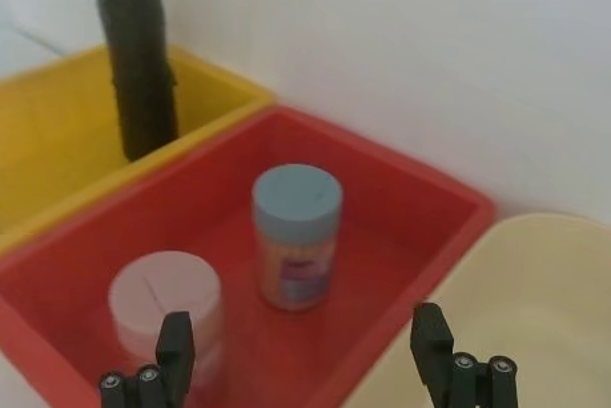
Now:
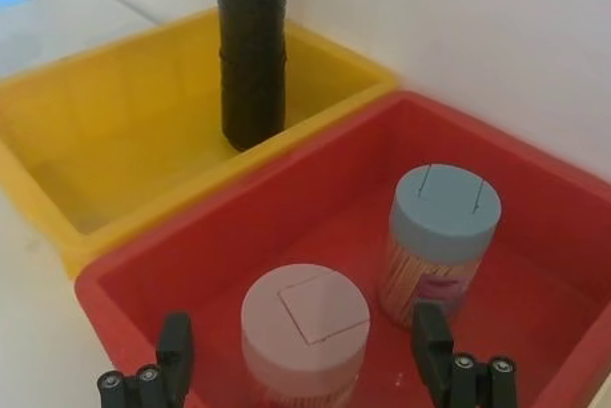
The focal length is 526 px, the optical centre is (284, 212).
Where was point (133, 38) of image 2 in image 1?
[34, 70]
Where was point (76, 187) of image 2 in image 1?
out of view
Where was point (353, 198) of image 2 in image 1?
[239, 202]
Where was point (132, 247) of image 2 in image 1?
[22, 250]
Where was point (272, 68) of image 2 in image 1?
[159, 92]
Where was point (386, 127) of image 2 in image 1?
[263, 138]
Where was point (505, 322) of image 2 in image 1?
[368, 297]
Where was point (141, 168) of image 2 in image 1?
[47, 189]
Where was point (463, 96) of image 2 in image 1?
[327, 107]
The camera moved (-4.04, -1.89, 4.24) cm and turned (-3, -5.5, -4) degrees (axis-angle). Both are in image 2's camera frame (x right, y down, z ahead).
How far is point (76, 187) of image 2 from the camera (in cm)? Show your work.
Same point in image 1: out of view, so can't triangulate
Depth ≈ 36.3 cm
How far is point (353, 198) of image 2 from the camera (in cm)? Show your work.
Same point in image 1: (239, 202)
Lens distortion: small
Without the rotation = (239, 202) rotated by (3, 5.5, 4) degrees = (291, 173)
Parallax in x = 291 - 353 = -62 px
Pixels from centre = 291 - 284 = 7 px
Depth = (focal length · move right - pixels from centre · move ahead) / parallax = (526 · (-4.04) - 7 · 4.24) / (-62) = (-2125.04 - 29.68) / (-62) = -2154.72 / (-62) = 34.8 cm
